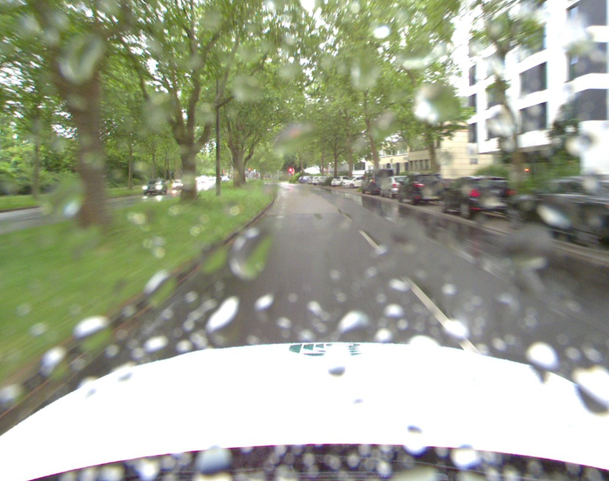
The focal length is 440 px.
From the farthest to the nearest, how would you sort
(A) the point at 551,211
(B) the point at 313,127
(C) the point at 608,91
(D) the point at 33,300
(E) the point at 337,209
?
(B) the point at 313,127, (C) the point at 608,91, (E) the point at 337,209, (A) the point at 551,211, (D) the point at 33,300

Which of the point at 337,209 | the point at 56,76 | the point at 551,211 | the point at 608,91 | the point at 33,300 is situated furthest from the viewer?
the point at 608,91

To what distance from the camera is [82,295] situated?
5413 millimetres

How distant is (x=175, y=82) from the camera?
20.4 m

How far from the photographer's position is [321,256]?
28.5 ft

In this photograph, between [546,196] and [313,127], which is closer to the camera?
[546,196]

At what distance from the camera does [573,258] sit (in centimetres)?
771

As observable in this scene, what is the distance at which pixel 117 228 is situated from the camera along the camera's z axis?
9788 millimetres

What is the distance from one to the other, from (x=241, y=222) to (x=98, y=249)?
19.5ft

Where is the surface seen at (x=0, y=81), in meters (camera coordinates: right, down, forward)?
(-20.91, -10.87, 29.77)

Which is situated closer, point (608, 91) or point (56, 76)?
point (56, 76)

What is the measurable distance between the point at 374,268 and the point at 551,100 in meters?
31.3

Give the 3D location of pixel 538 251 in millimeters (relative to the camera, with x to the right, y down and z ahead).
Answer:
(4526, 186, 8462)

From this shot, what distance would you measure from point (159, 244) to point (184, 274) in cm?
161

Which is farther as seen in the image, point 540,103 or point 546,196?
point 540,103

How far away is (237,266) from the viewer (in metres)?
8.01

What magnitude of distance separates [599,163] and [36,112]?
37913mm

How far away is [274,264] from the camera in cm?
802

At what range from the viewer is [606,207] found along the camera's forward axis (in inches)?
322

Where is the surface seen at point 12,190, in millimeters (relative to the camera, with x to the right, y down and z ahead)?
(-24514, -4365, 37642)

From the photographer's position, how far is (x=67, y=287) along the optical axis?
5.48 metres

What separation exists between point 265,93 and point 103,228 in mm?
25292

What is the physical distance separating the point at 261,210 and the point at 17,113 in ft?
74.8
